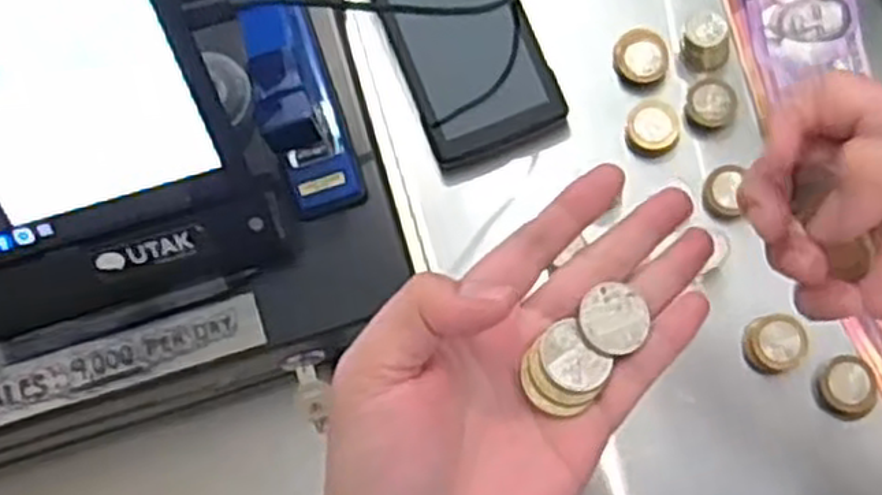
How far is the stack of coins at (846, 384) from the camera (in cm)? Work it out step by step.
Edges: (846, 354), (846, 421)
Actual size ≈ 3.6 cm
Size in pixels = 421 − 354 = 67 px
Focal length ≈ 950 px
Depth = focal length × actual size ÷ size in pixels = 950 × 3.6 ÷ 67 = 51.0 cm
